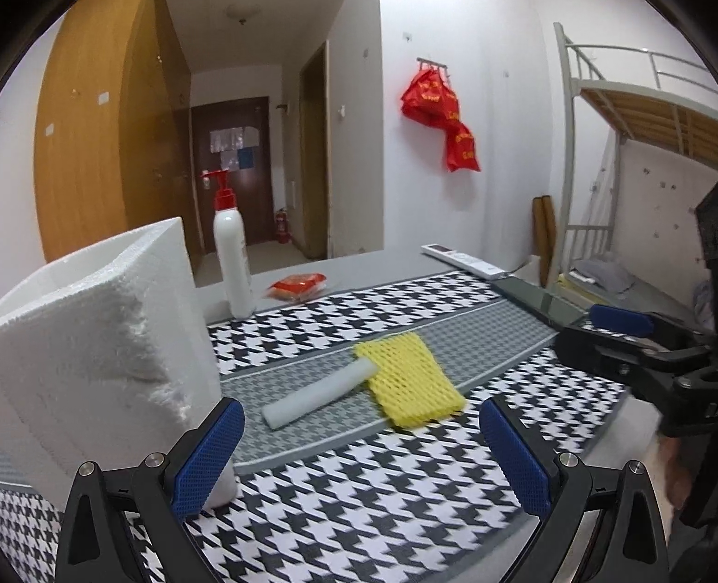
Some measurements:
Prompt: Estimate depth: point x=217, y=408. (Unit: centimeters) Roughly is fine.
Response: about 9 cm

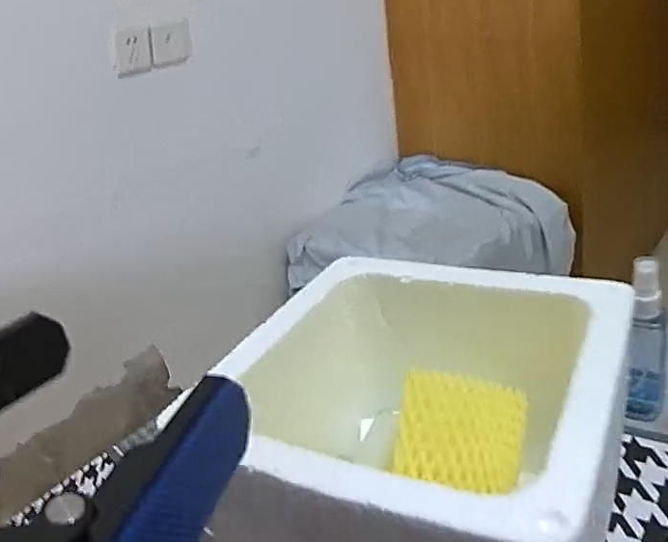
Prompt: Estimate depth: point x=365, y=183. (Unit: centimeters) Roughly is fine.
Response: about 168 cm

